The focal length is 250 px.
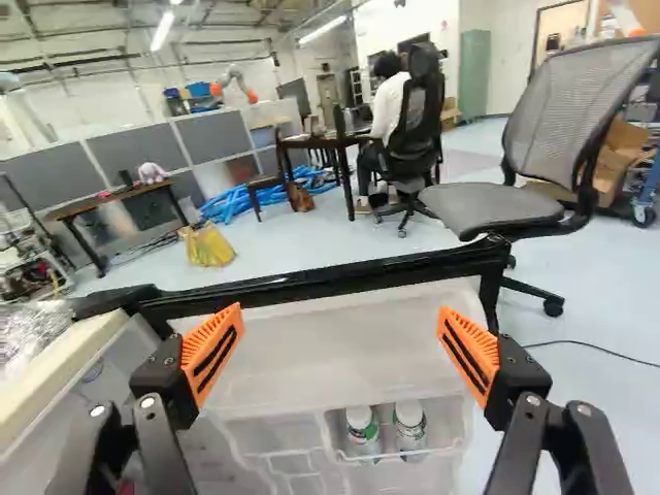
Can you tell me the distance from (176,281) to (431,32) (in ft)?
23.240

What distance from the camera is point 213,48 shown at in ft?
19.930

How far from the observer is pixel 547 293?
111.9cm

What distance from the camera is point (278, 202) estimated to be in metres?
3.359

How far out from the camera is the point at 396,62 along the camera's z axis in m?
1.761

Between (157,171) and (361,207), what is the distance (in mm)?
2124

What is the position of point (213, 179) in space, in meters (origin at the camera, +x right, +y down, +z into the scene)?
(-1.688, -1.052, 3.253)

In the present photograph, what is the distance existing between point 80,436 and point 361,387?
29.6cm

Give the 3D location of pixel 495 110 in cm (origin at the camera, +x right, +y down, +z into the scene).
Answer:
(382.6, -366.8, 599.0)

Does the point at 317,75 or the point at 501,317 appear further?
the point at 317,75

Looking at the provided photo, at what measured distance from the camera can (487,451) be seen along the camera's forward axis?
74.3 centimetres

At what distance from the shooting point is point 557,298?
1.099 m

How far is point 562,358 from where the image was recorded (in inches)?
37.45

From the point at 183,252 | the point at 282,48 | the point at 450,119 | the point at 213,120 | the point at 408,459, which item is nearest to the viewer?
the point at 408,459

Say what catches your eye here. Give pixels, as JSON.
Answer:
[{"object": "mesh chair", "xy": [578, 114]}]

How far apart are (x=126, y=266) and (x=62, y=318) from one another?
280.4 cm

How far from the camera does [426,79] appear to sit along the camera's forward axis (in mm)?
1551

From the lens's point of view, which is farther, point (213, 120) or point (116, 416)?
point (213, 120)
